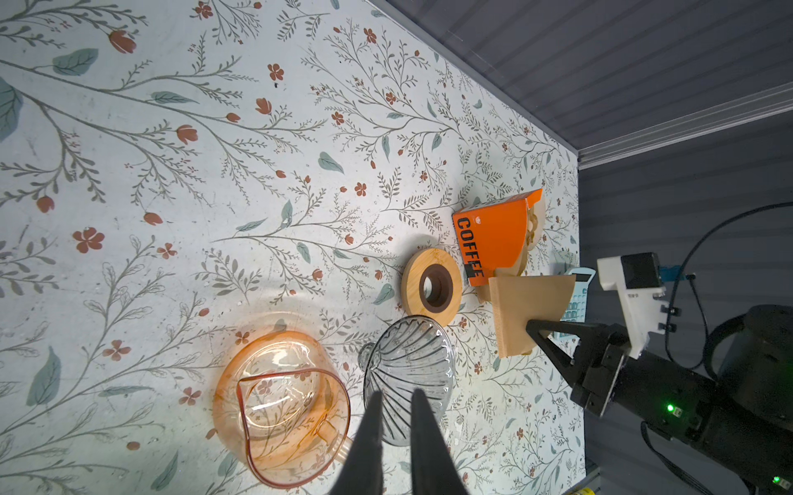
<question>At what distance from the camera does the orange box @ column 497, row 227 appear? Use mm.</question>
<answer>approx. 377 millimeters</answer>
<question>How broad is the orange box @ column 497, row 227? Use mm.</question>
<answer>approx. 112 millimeters</answer>
